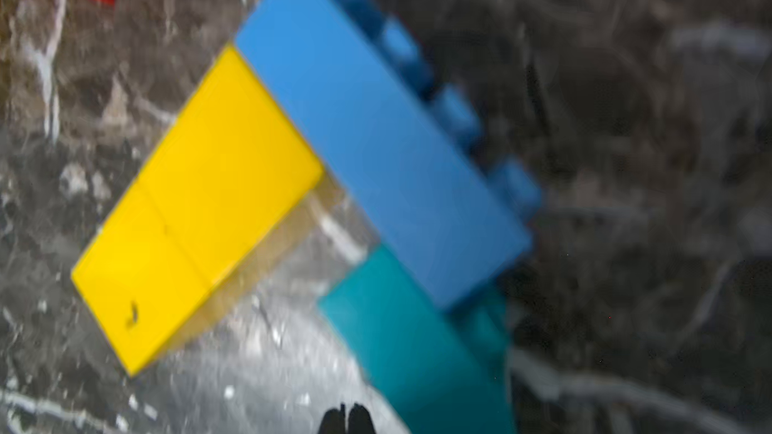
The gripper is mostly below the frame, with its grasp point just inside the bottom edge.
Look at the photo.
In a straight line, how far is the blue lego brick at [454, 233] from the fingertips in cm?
6.0cm.
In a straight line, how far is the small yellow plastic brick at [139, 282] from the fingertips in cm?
6.1cm.
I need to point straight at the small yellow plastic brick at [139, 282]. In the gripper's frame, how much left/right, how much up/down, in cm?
Left: 5.1cm; up: 3.1cm.
